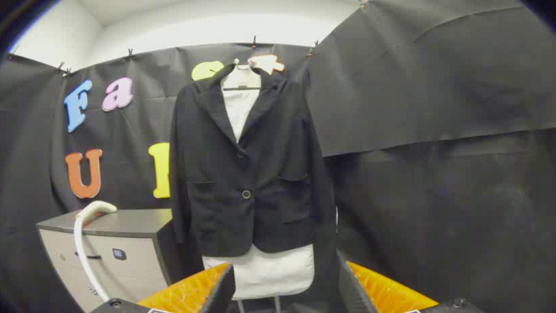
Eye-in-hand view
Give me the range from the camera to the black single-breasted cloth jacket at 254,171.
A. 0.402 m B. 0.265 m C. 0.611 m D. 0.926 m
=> C. 0.611 m
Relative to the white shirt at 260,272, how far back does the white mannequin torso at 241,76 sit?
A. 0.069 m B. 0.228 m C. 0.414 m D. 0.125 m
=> D. 0.125 m
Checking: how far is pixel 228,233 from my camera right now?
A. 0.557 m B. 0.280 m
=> A. 0.557 m
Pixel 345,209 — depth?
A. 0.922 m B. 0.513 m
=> A. 0.922 m
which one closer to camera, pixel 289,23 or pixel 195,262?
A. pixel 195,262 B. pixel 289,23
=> A. pixel 195,262
